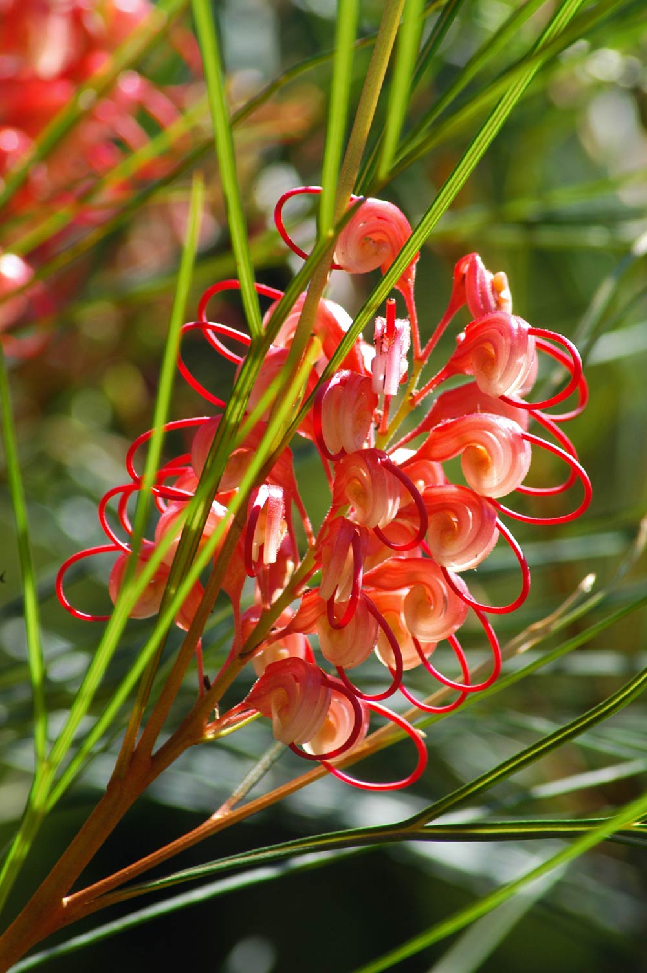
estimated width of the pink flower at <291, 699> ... 10 mm.
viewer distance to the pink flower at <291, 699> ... 191 mm.
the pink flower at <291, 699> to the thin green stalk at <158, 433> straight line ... 43 mm.
